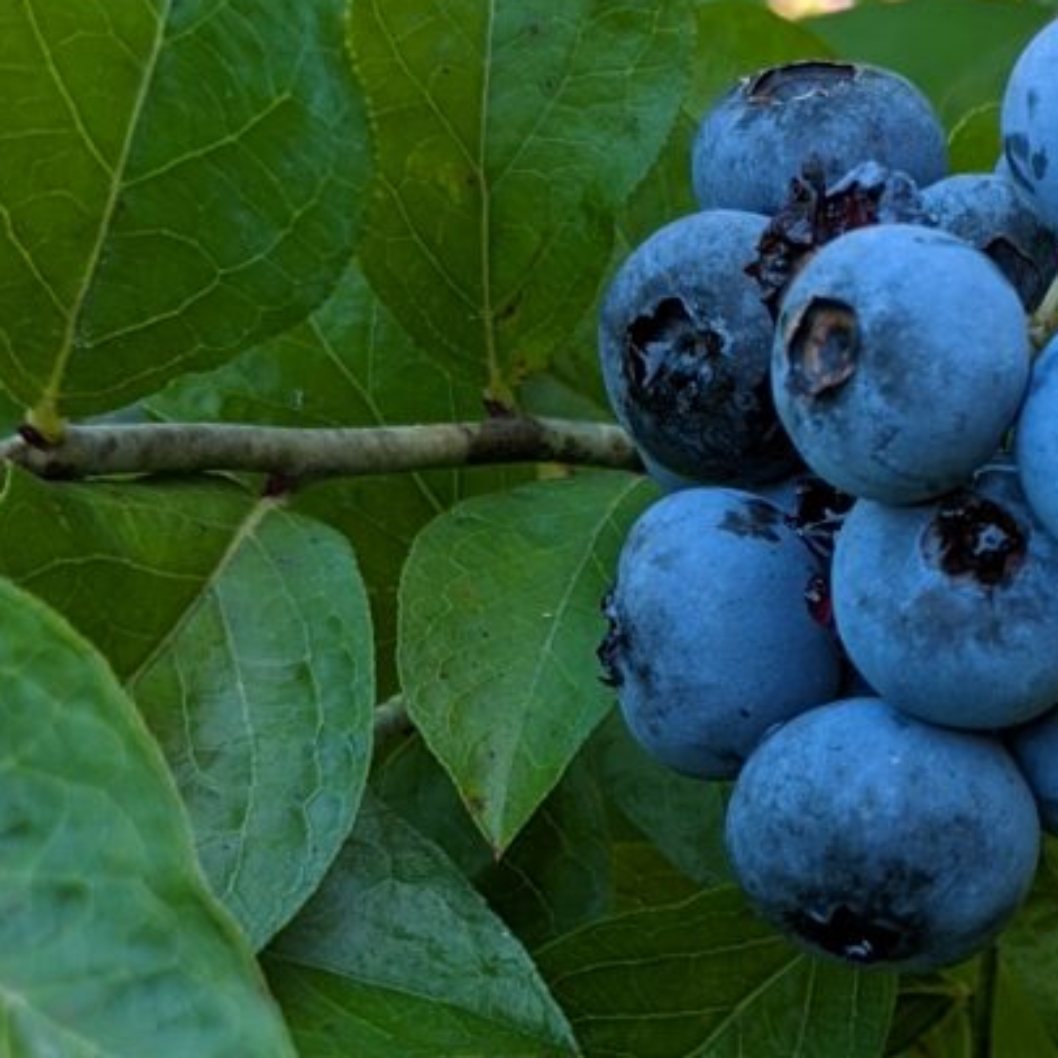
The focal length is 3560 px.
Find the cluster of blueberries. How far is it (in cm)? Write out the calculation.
Location: (946, 476)
Endpoints: (868, 962), (1056, 22)
Size in the image = √((1056 − 868)² + (962 − 22)²) = 959 px
True size ≈ 5.0 cm
Depth = focal length × true size ÷ size in the image = 3560 × 5.0 ÷ 959 = 18.6 cm
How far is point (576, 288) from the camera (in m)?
0.223
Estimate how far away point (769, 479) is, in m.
0.202
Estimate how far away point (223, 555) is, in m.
0.206
